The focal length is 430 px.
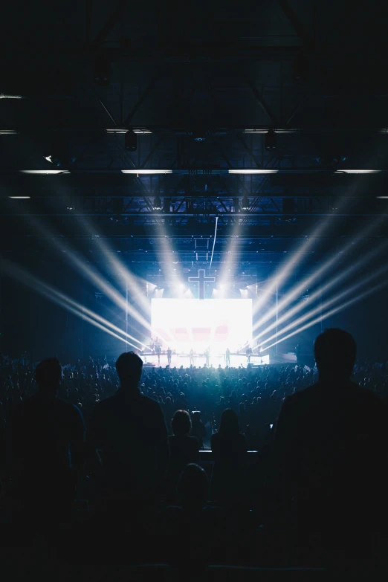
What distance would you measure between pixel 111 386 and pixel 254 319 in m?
18.8

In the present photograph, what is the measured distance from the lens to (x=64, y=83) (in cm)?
820

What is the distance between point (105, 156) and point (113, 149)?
945 millimetres

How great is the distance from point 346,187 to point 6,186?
34.0 feet

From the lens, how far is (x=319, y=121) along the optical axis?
10.7 m

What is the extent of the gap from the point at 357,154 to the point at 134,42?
24.8ft

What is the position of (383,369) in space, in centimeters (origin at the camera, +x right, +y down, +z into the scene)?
(824, 342, 1884)

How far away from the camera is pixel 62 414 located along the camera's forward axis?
3102 millimetres

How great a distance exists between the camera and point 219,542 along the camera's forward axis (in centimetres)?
254

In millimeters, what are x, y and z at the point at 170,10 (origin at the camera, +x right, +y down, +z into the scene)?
(-331, -3966, 6133)

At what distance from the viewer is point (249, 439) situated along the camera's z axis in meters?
8.10

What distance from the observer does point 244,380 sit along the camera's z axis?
577 inches

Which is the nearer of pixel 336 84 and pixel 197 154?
pixel 336 84

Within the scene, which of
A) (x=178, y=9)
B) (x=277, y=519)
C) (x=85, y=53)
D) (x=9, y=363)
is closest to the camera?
(x=277, y=519)

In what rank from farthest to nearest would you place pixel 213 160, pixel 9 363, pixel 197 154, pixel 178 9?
pixel 9 363 > pixel 213 160 > pixel 197 154 > pixel 178 9

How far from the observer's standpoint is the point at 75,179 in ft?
41.2

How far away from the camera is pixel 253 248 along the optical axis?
21.0 meters

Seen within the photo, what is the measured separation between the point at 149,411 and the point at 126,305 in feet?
90.7

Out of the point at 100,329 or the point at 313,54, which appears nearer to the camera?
the point at 313,54

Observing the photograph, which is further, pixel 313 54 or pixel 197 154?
pixel 197 154

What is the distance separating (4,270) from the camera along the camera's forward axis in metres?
23.4

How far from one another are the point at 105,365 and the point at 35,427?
24177mm

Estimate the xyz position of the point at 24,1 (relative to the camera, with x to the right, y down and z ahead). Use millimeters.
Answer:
(-2650, -4543, 6809)
